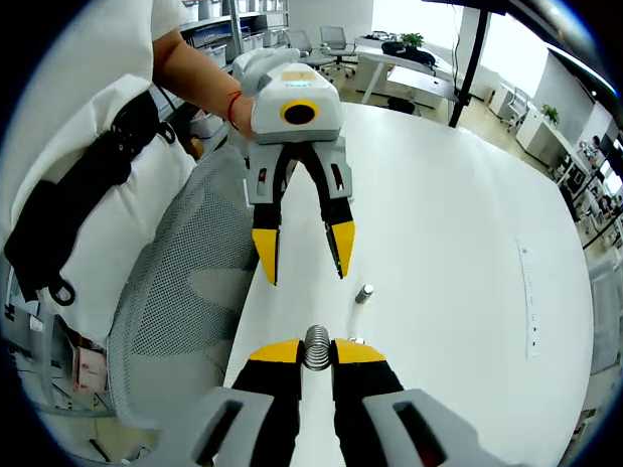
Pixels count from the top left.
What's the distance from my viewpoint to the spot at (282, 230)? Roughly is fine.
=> The spot at (282, 230) sits about 37 cm away.
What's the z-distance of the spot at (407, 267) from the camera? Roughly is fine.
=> Maybe 33 cm.
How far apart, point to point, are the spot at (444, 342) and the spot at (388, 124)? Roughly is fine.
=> roughly 60 cm
